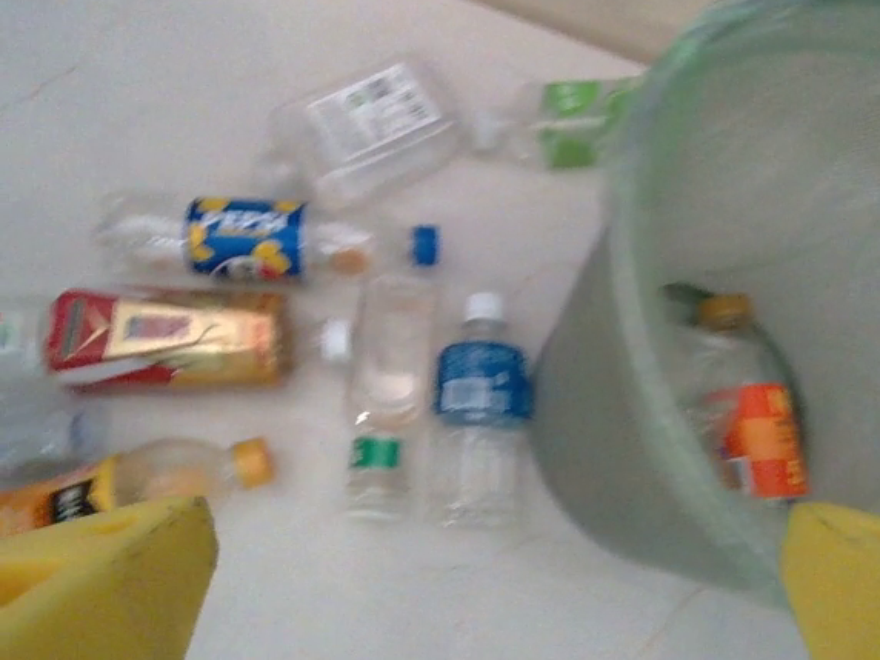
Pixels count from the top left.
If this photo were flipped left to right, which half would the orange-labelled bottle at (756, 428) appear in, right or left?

left

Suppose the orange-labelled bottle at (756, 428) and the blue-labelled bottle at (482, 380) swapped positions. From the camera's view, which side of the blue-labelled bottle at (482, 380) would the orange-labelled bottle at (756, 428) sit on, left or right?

left

